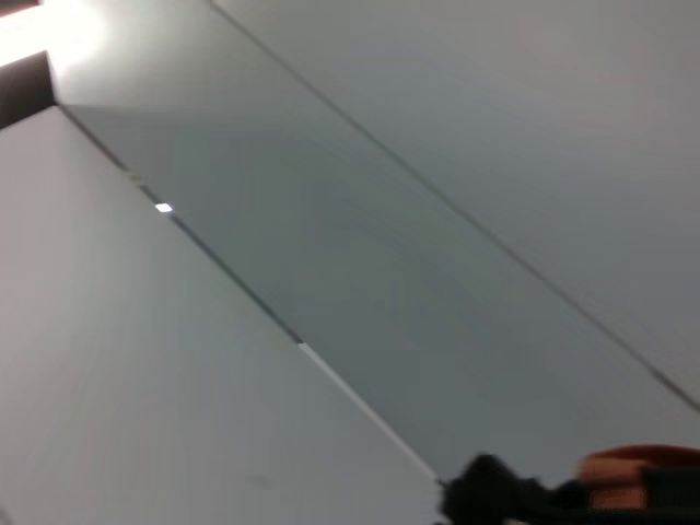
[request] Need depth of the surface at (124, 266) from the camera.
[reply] 95.2 centimetres.
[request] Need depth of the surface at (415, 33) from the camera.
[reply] 52.1 centimetres.
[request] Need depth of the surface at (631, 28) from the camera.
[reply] 40.6 centimetres.
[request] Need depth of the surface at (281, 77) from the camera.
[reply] 66.1 centimetres.
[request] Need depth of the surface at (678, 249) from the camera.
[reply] 46.2 centimetres.
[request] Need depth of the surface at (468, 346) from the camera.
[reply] 67.8 centimetres.
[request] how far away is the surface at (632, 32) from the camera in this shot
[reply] 40.6 centimetres.
